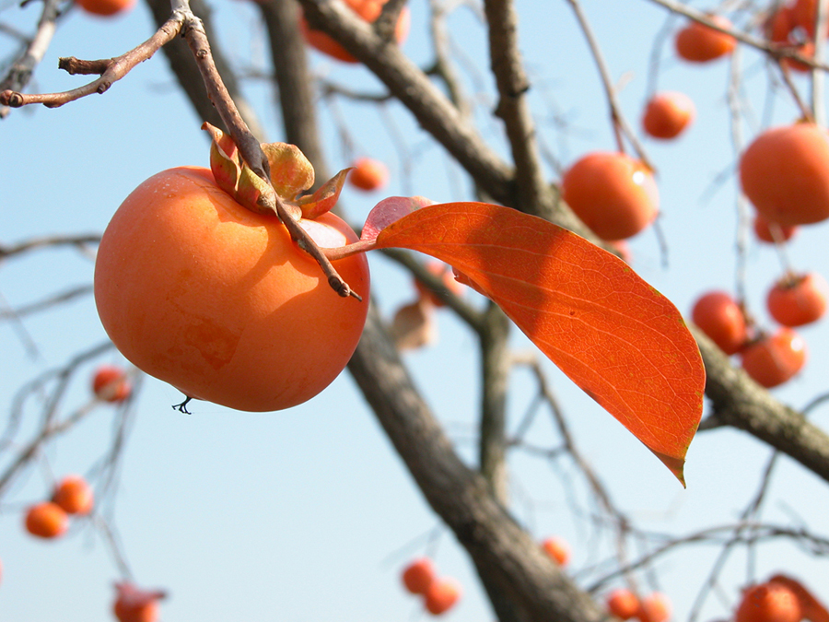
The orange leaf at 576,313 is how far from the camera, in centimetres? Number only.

29.1

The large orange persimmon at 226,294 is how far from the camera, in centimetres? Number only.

27.6

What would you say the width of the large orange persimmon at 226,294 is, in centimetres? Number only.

7.1

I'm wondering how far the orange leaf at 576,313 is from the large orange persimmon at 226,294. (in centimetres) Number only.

9.3

